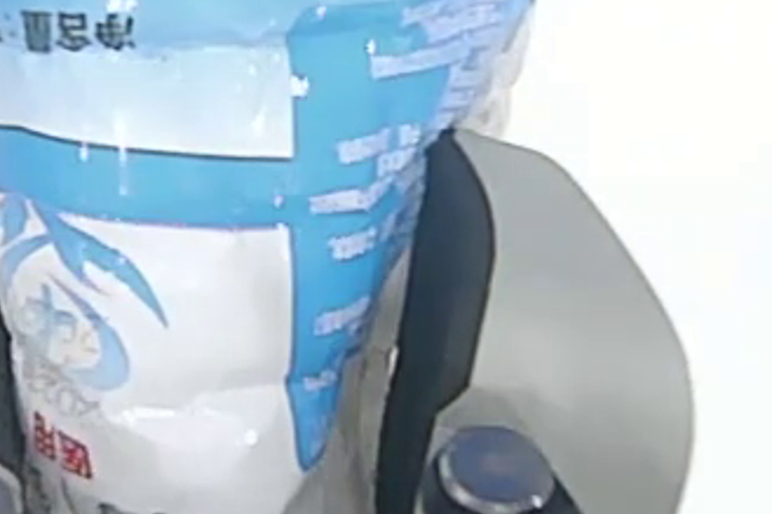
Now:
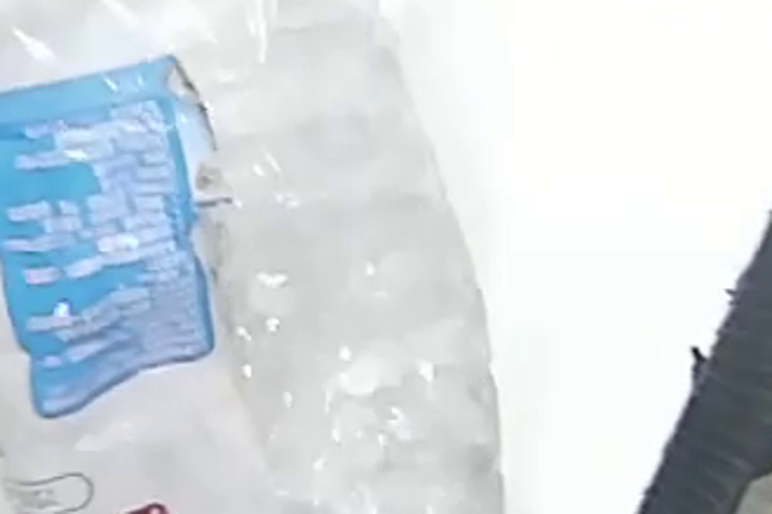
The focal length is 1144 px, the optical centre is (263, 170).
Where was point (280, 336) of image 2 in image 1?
moved
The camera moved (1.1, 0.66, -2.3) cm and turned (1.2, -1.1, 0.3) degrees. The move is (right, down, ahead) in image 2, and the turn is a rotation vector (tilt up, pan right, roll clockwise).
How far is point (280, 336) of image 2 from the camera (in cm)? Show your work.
Match in image 1: it moved, so can't triangulate
Estimated depth: about 15.3 cm
